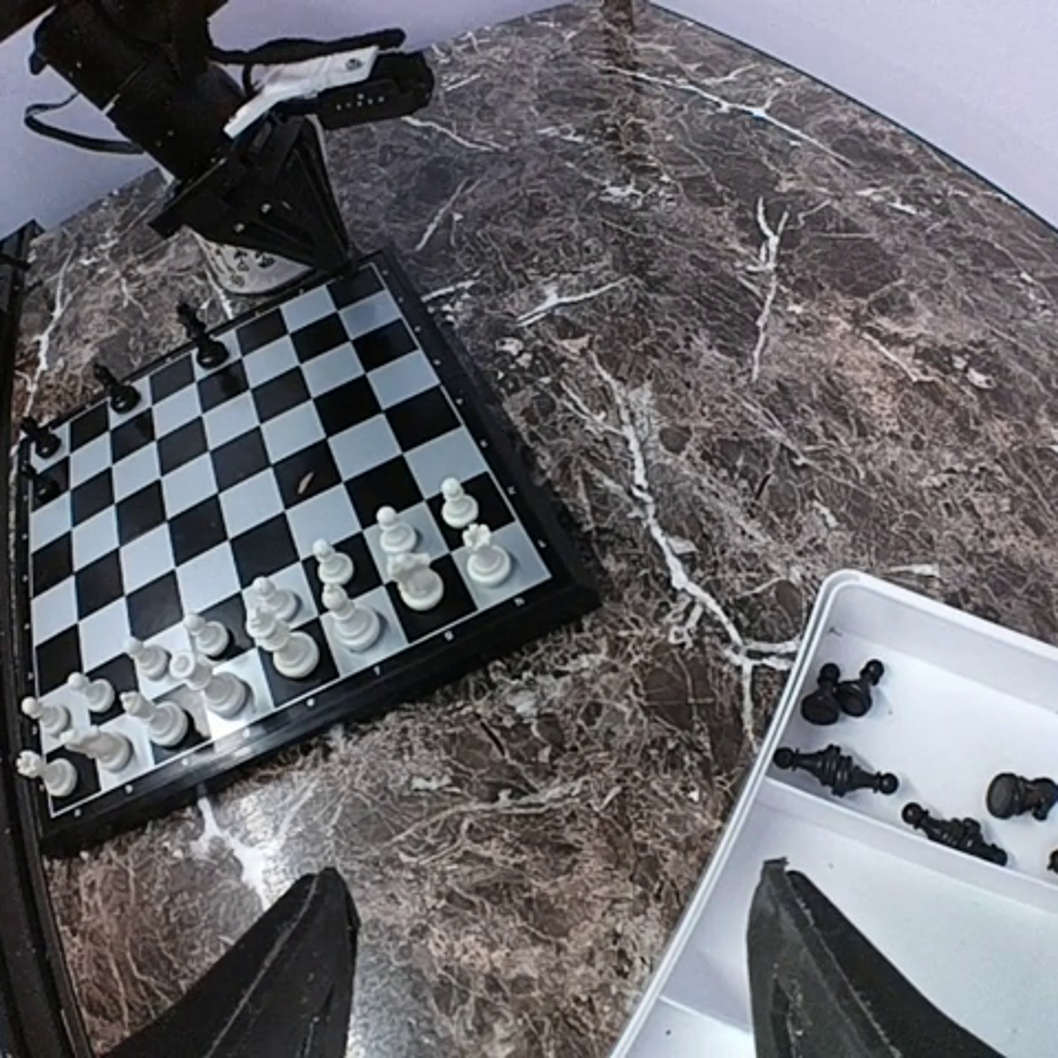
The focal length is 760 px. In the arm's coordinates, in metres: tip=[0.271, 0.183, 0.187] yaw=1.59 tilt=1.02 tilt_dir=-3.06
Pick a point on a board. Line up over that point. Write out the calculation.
Board: pixel (340, 413)
Going straight down, the gripper lands at: (606, 945)
Gap right in the picture ≈ -0.125 m
Gap up in the picture ≈ 0.248 m
Picture right, in the arm's axes = (cos(yaw), sin(yaw)) = (cos(1.59), sin(1.59)) = (-0.019, 1.000)
Picture up, in the arm's axes = (-sin(yaw), cos(yaw)) = (-1.000, -0.019)
Move = gap right × picture right + gap up × picture up = -0.125 × (-0.019, 1.000) + 0.248 × (-1.000, -0.019) = (-0.246, -0.130) m
Target = tip + move = (0.271, 0.183) + (-0.246, -0.130) = (0.025, 0.053) m
Distance to move = √((-0.246)² + (-0.130)²) = 0.278 m
Lined up before the move (within 0.02 m)? 0.278 ≥ 0.02, so no
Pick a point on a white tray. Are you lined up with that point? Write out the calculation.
White tray: pixel (1050, 970)
Going straight down, the gripper lands at: (606, 945)
Gap right in the picture ≈ 0.165 m
Gap up in the picture ≈ -0.033 m
Picture right, in the arm's axes = (cos(yaw), sin(yaw)) = (cos(1.59), sin(1.59)) = (-0.019, 1.000)
Picture up, in the arm's axes = (-sin(yaw), cos(yaw)) = (-1.000, -0.019)
Move = gap right × picture right + gap up × picture up = 0.165 × (-0.019, 1.000) + (-0.033) × (-1.000, -0.019) = (0.030, 0.166) m
Target = tip + move = (0.271, 0.183) + (0.030, 0.166) = (0.301, 0.349) m
Distance to move = √(0.030² + 0.166²) = 0.169 m
Lined up (within 0.02 m)? 0.169 ≥ 0.02, so no
